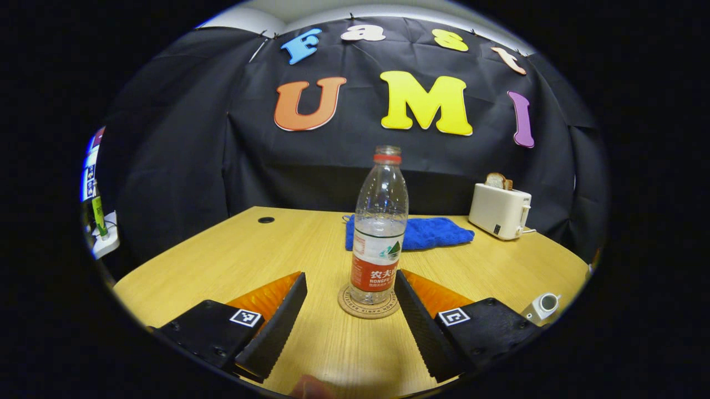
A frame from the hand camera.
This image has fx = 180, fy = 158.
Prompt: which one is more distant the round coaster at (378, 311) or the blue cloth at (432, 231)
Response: blue cloth

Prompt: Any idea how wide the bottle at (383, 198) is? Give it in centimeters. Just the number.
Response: 5.2

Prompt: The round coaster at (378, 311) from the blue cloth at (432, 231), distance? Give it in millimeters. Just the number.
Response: 263

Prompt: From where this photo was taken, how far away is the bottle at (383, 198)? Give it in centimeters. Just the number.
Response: 16.1

